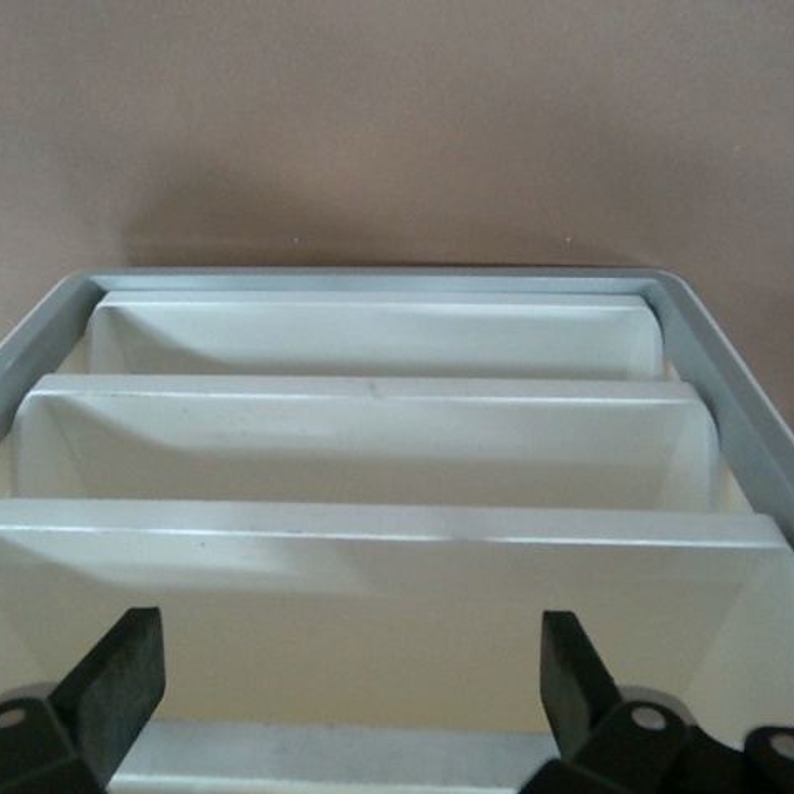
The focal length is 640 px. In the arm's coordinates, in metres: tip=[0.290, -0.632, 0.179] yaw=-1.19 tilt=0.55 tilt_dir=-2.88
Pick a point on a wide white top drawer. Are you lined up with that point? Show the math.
Wide white top drawer: at (356, 753)
Where the gripper would land: (364, 563)
Error right in the picture ~ 0.004 m
Error up in the picture ~ 0.007 m, ignoring height (the point only appears below the landing spot because of the viewpoint)
Picture right, in the arm's axes = (cos(yaw), sin(yaw)) = (cos(-1.19), sin(-1.19)) = (0.372, -0.928)
Picture up, in the arm's axes = (-sin(yaw), cos(yaw)) = (0.928, 0.372)
Move = error right * picture right + error up * picture up = 0.004 * (0.372, -0.928) + 0.007 * (0.928, 0.372) = (0.008, -0.001) m
Goal = tip + move = (0.290, -0.632) + (0.008, -0.001) = (0.298, -0.633) m
Length of the move = sqrt(0.008**2 + (-0.001)**2) = 0.008 m
Lined up (within 0.02 m)? 0.008 < 0.02, so yes
